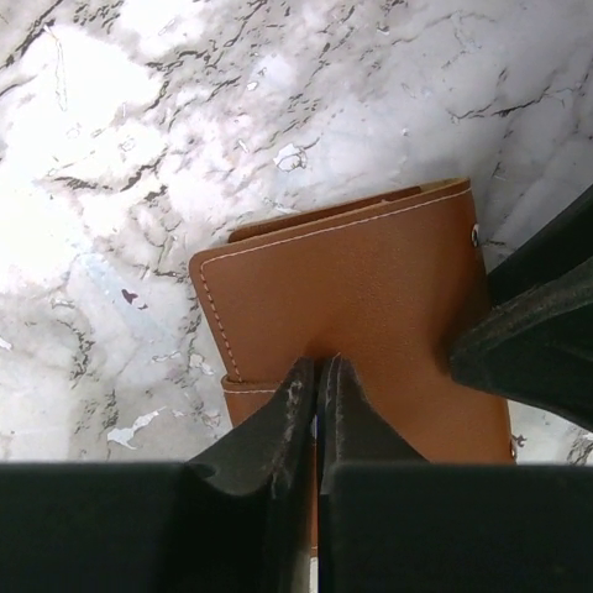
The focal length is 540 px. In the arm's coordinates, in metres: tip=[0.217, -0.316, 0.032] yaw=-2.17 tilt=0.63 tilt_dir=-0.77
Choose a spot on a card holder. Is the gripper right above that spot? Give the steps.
Card holder: at (366, 283)
Spot straight below the gripper: (319, 346)
Offset right in the image: about 0.012 m
Offset up in the image: about 0.025 m
Image right, in the arm's axes = (cos(yaw), sin(yaw)) = (cos(-2.17), sin(-2.17)) = (-0.564, -0.826)
Image up, in the arm's axes = (-sin(yaw), cos(yaw)) = (0.826, -0.564)
Move = offset right * image right + offset up * image up = 0.012 * (-0.564, -0.826) + 0.025 * (0.826, -0.564) = (0.014, -0.024) m
Target = tip + move = (0.217, -0.316) + (0.014, -0.024) = (0.231, -0.340) m
Length of the move = sqrt(0.014^2 + (-0.024)^2) = 0.028 m
Lined up (within 0.02 m)? 0.028 >= 0.02, so no
